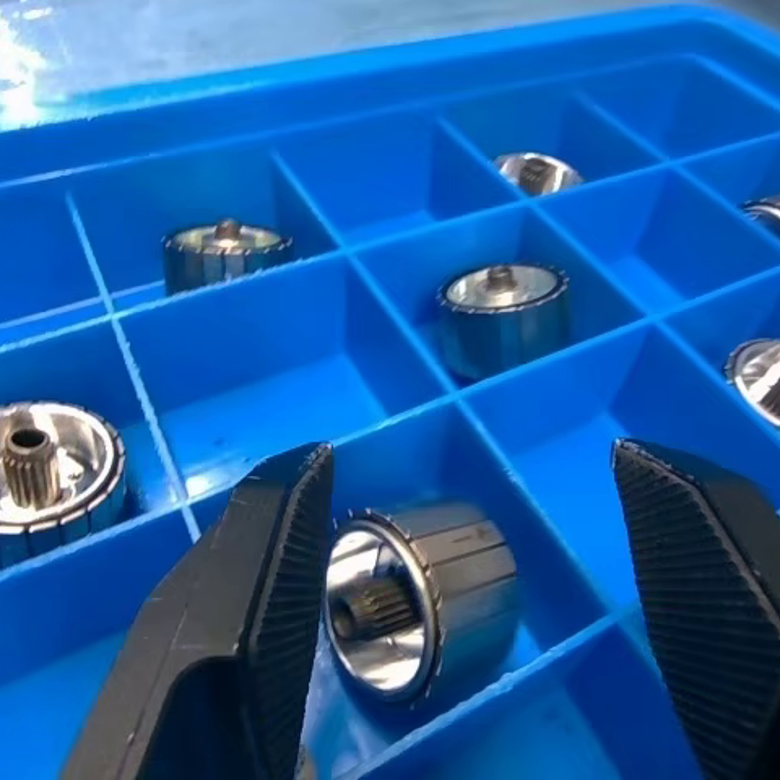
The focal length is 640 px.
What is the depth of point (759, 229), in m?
0.188
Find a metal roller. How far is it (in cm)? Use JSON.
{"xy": [421, 580], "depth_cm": 11.7}
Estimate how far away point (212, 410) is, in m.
0.171
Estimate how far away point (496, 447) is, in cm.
13.2
